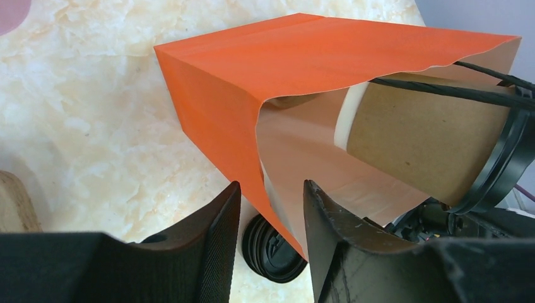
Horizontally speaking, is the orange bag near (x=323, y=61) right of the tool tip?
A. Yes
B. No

A

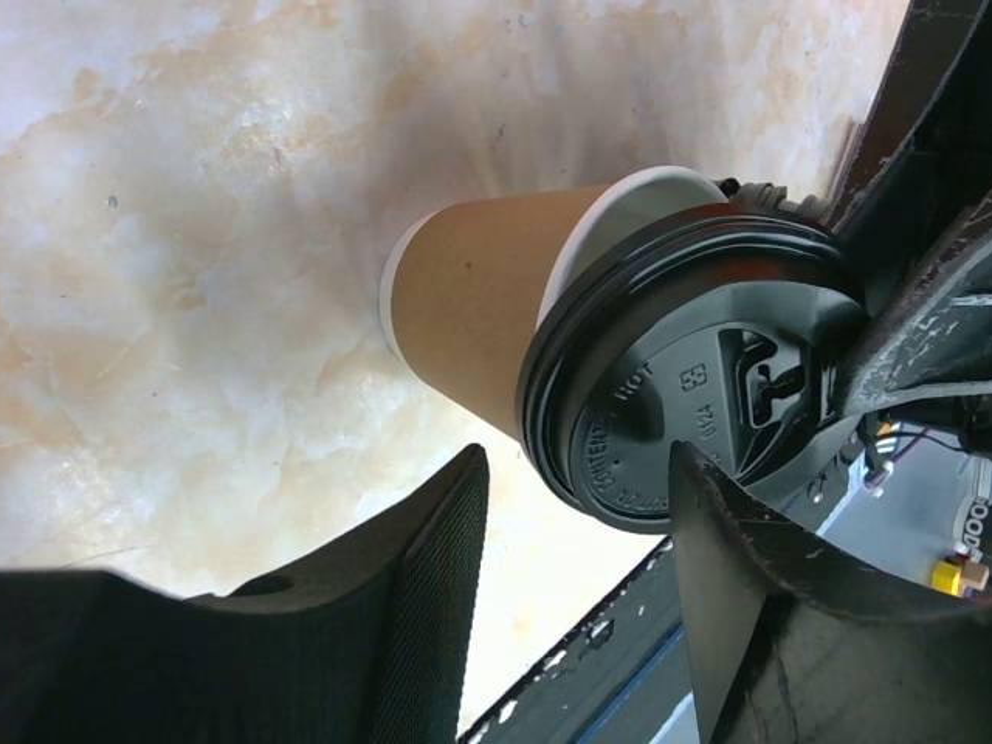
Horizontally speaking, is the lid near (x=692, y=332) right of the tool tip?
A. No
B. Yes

B

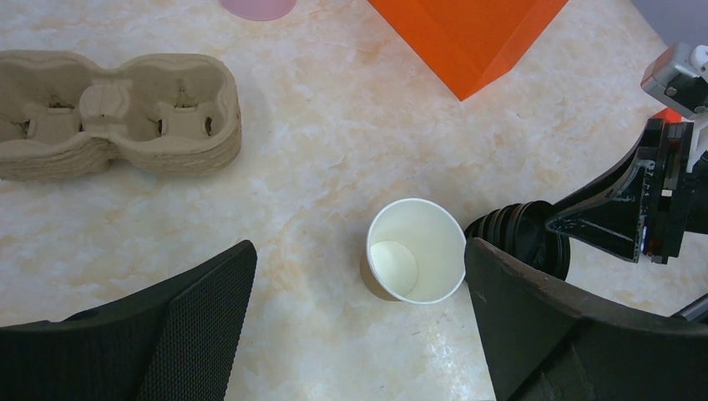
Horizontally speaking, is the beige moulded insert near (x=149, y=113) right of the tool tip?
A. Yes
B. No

B

